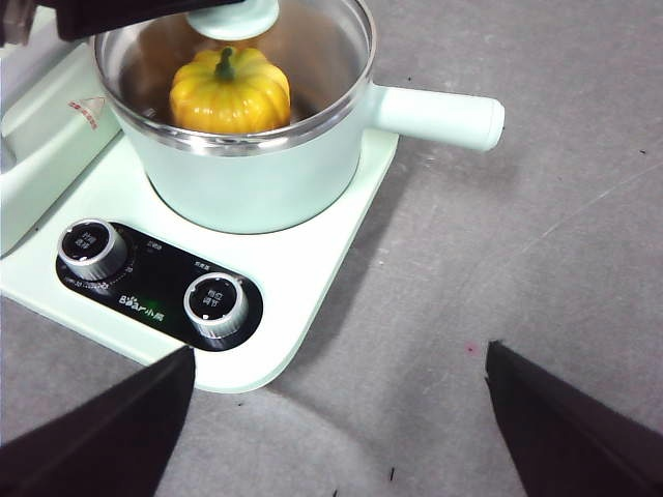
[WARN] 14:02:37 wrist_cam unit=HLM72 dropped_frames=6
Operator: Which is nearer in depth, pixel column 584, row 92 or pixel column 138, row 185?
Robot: Pixel column 138, row 185
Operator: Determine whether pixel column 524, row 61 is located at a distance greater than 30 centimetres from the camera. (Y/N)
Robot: Y
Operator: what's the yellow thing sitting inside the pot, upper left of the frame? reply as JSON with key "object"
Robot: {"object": "pumpkin"}
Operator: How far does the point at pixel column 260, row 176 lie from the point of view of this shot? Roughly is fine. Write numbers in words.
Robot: Twenty-six centimetres
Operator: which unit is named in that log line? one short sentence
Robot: The unit is HLM72.
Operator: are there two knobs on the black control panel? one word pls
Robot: Yes
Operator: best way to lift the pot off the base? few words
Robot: Grip the side handle, keep it level
